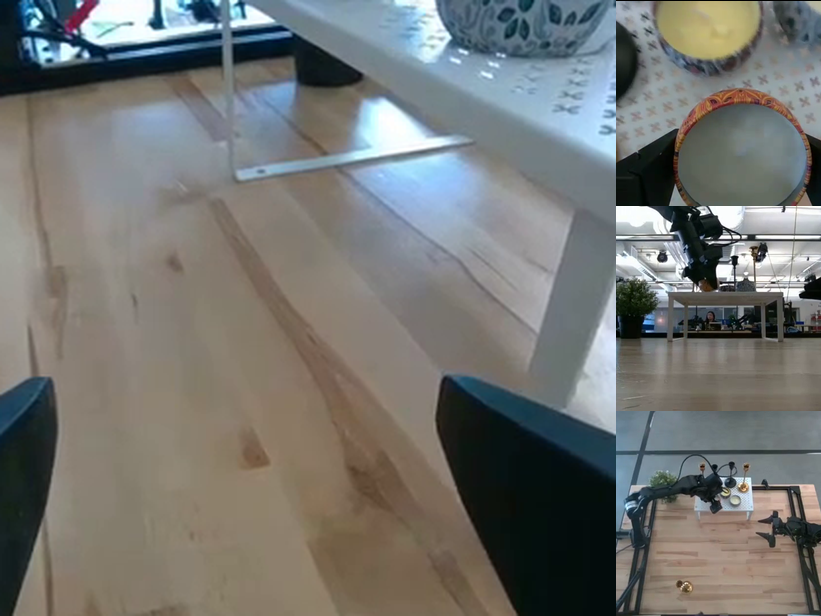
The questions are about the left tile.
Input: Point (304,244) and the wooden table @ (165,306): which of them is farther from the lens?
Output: Point (304,244).
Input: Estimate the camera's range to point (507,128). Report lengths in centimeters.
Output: 17.0 cm.
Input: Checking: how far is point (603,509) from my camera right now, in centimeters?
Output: 7.7 cm.
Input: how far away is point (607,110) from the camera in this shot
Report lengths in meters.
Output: 0.168 m.
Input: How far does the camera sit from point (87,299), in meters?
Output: 0.323 m.
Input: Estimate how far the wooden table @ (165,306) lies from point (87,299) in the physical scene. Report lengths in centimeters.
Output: 4.3 cm.
